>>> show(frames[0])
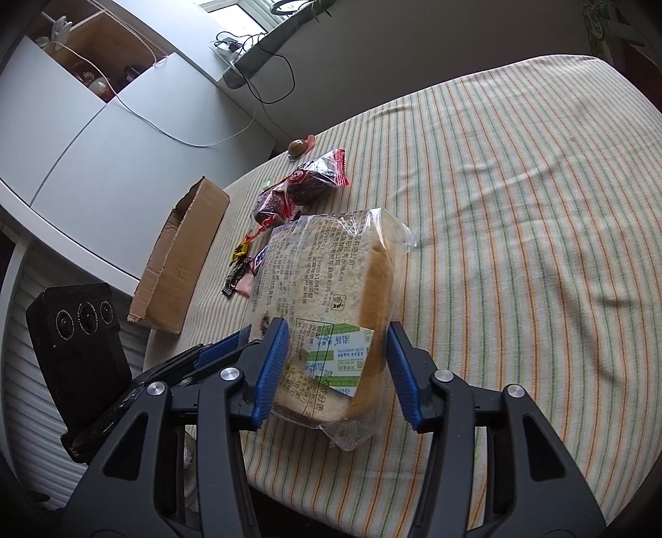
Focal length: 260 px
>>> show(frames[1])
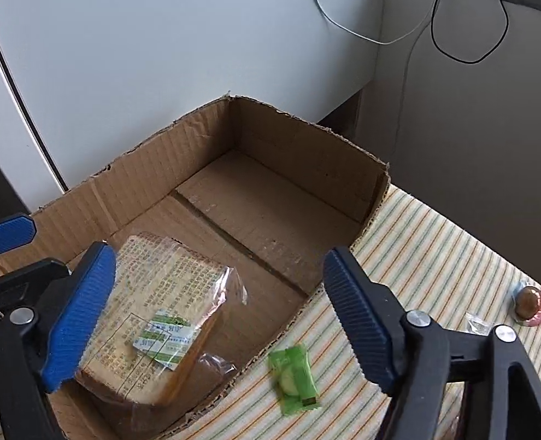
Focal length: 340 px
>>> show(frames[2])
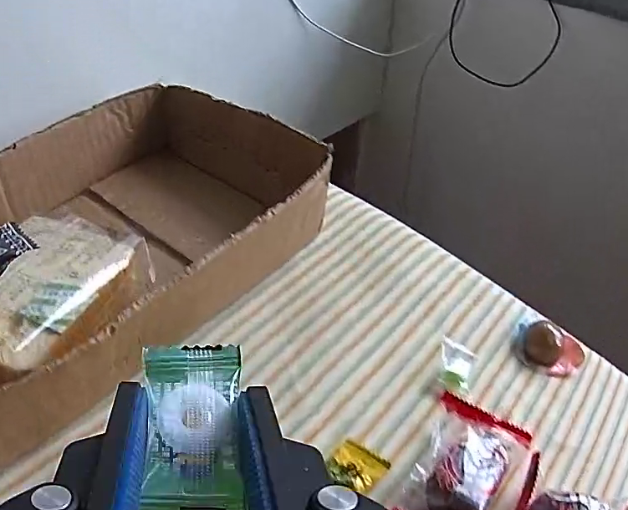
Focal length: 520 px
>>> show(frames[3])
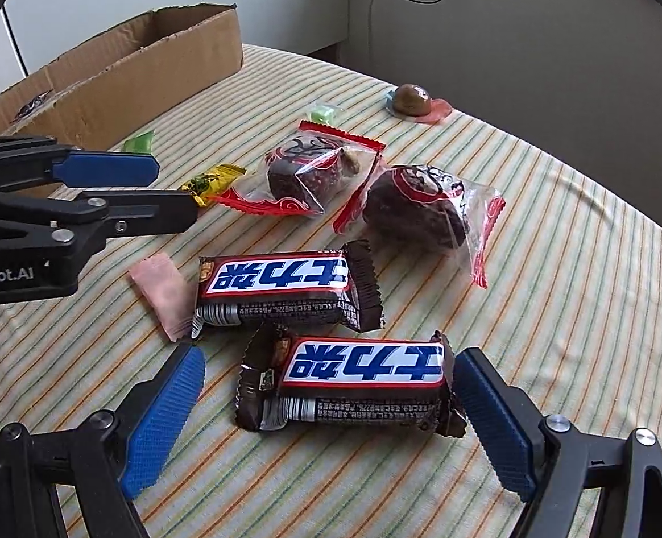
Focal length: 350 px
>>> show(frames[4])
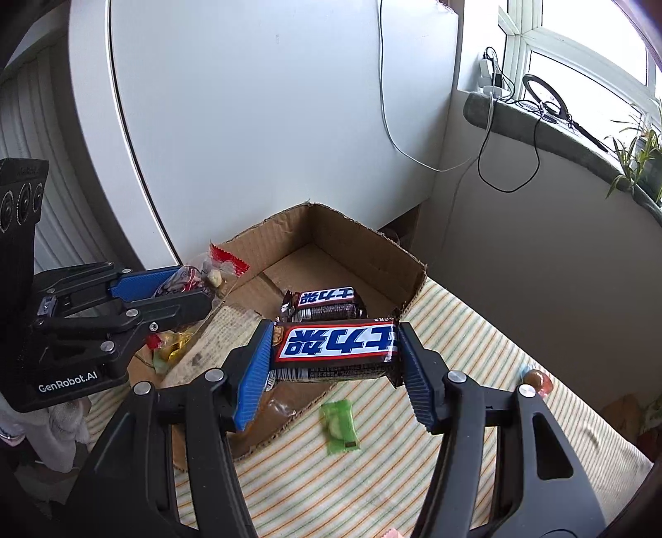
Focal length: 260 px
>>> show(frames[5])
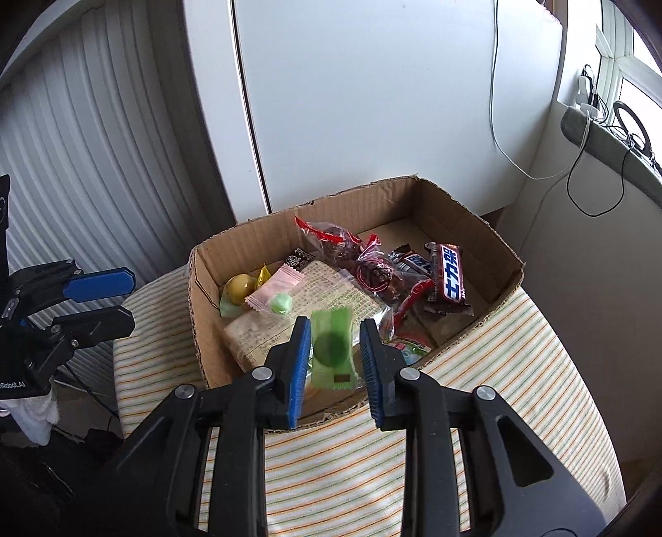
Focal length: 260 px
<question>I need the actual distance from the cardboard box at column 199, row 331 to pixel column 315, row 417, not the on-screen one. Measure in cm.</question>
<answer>9.7 cm.</answer>
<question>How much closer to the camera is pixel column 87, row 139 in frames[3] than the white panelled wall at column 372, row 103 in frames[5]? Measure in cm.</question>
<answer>4.5 cm.</answer>
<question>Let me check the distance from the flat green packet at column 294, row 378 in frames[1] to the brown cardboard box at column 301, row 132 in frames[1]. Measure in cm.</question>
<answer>18.6 cm.</answer>
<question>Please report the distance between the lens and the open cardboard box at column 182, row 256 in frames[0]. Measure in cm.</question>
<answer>32.3 cm.</answer>
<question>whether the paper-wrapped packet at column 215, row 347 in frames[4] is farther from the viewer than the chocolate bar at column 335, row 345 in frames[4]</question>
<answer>Yes.</answer>
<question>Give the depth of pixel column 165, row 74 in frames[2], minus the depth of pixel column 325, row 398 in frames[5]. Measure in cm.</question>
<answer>26.2 cm.</answer>
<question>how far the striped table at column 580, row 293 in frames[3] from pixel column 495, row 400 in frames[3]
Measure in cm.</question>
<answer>11.0 cm.</answer>
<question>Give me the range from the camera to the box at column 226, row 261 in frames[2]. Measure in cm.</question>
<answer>24.8 cm.</answer>
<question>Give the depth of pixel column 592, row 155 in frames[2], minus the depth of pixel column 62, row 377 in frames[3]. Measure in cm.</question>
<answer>47.2 cm.</answer>
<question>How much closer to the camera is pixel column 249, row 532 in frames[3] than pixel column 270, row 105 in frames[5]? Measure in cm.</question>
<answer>10.9 cm.</answer>
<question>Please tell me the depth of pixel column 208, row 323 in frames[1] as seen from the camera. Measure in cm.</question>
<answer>19.0 cm.</answer>
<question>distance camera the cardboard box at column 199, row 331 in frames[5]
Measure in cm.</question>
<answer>15.5 cm.</answer>
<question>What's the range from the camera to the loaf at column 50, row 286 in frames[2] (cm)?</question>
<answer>22.7 cm.</answer>
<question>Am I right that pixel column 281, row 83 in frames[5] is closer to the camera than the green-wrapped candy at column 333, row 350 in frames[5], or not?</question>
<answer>No.</answer>
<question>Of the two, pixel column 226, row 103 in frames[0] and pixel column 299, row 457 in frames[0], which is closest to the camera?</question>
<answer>Pixel column 299, row 457 in frames[0].</answer>
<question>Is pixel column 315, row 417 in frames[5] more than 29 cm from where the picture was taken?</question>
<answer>No.</answer>
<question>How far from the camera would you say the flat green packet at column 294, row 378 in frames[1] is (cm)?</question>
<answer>20.0 cm.</answer>
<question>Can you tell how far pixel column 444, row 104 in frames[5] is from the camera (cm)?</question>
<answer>26.9 cm.</answer>
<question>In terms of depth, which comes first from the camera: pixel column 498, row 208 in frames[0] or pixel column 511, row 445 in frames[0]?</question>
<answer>Pixel column 511, row 445 in frames[0].</answer>
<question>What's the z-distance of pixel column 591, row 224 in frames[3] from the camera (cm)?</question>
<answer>17.3 cm.</answer>
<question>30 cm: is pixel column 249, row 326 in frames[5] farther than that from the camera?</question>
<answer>No.</answer>
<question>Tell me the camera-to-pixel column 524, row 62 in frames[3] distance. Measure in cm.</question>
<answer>44.8 cm.</answer>
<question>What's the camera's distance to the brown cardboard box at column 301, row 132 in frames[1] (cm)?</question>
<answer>26.7 cm.</answer>
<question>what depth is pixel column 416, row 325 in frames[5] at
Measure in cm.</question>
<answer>21.3 cm.</answer>
